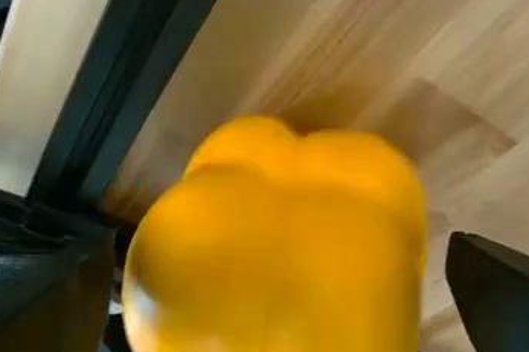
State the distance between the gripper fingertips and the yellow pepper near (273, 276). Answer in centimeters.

approx. 1.3 cm

